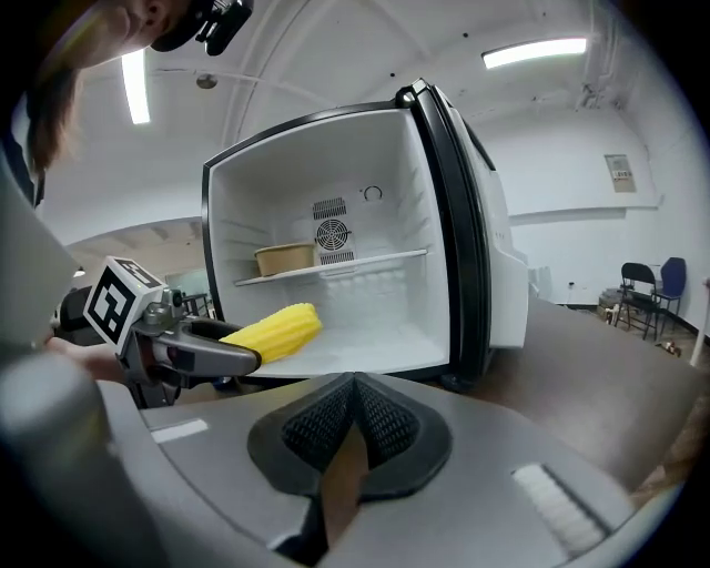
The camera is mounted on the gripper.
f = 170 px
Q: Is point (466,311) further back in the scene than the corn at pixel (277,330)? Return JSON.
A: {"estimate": true}
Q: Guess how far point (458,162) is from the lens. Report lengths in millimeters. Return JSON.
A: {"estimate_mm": 168}
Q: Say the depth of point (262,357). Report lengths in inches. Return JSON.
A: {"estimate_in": 6.0}
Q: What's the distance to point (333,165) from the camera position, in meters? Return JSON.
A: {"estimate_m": 0.340}
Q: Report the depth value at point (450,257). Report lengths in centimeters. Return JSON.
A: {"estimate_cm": 21.6}
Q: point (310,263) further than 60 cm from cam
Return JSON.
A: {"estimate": false}
